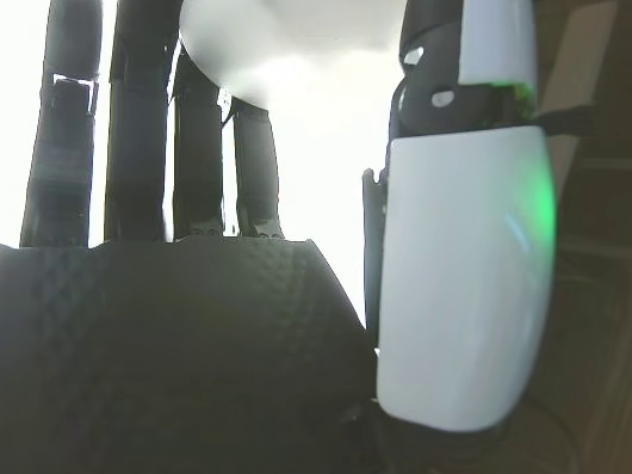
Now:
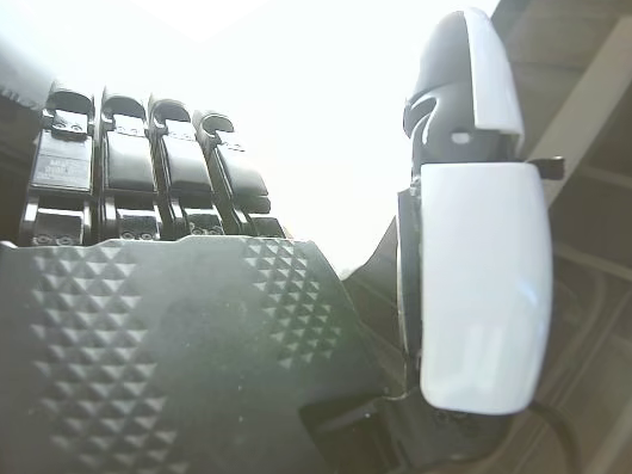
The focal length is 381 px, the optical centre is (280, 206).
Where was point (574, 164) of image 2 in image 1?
[572, 158]
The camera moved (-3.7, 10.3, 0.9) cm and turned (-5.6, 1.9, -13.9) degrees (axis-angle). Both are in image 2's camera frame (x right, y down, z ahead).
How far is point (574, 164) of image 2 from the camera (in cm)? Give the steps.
Same point in image 1: (572, 158)
Lens distortion: too large to triangulate
Estimated depth ≈ 132.8 cm
